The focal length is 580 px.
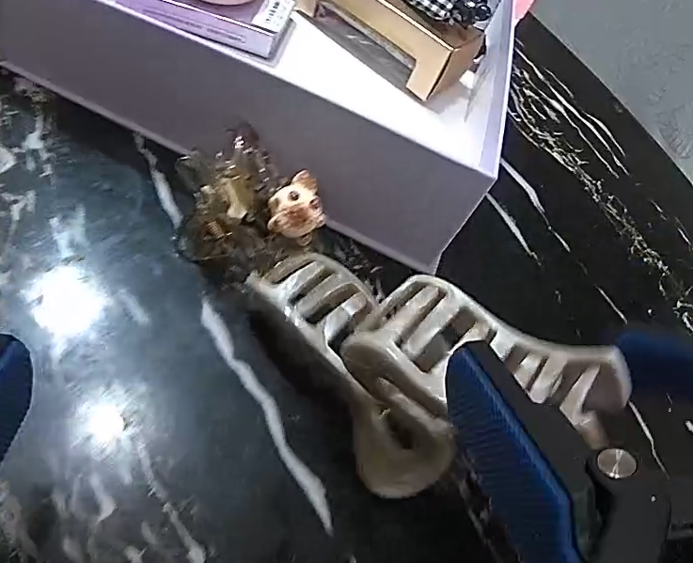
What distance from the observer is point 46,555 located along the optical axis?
13.8 cm

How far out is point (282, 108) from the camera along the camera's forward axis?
198 mm

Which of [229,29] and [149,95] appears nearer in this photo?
[149,95]

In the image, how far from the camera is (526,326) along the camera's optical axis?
24.5cm

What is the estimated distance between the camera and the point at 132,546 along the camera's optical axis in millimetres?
149

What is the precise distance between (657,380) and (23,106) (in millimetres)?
257

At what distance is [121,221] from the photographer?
204 millimetres

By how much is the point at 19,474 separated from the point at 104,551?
0.113 ft

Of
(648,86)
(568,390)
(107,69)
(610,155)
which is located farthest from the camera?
(648,86)

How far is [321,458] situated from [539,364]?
0.077 m

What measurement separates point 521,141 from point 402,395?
21.0 centimetres

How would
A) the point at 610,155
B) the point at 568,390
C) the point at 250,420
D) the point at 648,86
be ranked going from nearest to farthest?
the point at 568,390, the point at 250,420, the point at 610,155, the point at 648,86

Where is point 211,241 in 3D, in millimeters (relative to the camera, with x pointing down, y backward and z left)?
(-14, -206, 49)

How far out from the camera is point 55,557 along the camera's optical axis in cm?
13.8

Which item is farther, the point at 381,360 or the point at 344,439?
the point at 344,439

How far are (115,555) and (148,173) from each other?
147 mm

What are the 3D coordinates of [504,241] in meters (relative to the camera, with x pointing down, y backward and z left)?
(-0.017, -0.268, -0.075)

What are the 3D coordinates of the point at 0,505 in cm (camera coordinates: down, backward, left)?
(7.1, -13.9, 9.6)

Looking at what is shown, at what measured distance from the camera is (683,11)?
71.6 cm

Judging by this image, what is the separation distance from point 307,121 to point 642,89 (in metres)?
0.788

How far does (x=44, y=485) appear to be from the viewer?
0.148 meters

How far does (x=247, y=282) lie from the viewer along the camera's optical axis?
0.198 m

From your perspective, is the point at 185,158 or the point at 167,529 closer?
the point at 167,529
